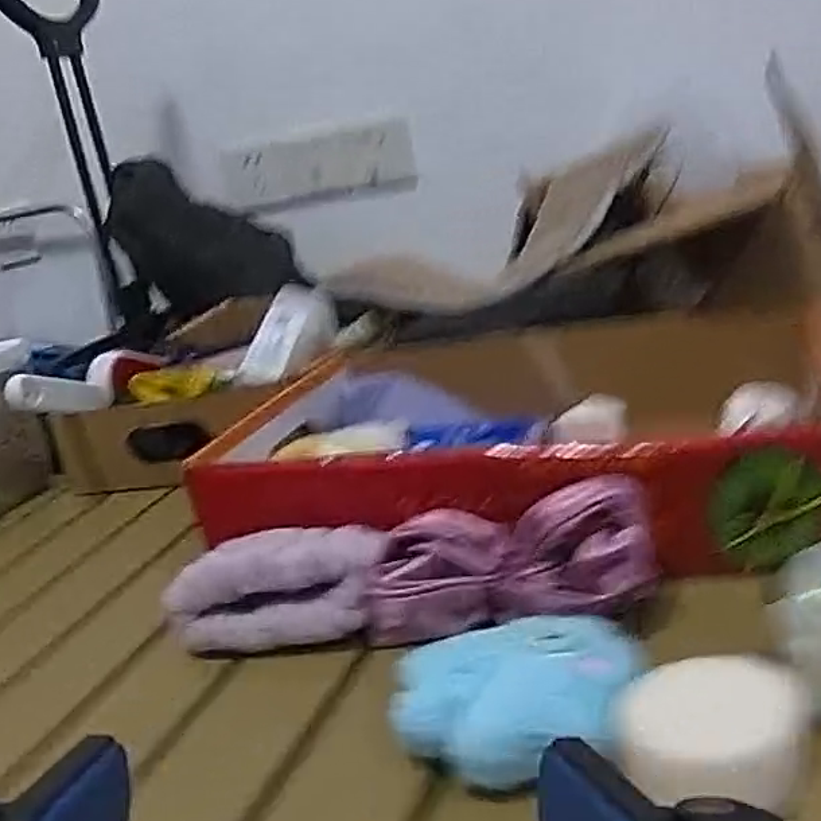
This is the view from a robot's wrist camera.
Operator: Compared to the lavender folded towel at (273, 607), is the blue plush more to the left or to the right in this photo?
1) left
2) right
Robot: 2
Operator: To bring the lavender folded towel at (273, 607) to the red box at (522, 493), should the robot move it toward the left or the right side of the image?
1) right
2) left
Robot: 1
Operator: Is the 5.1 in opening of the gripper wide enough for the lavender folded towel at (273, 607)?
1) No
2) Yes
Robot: 2
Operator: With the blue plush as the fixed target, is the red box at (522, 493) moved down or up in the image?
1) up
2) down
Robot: 2
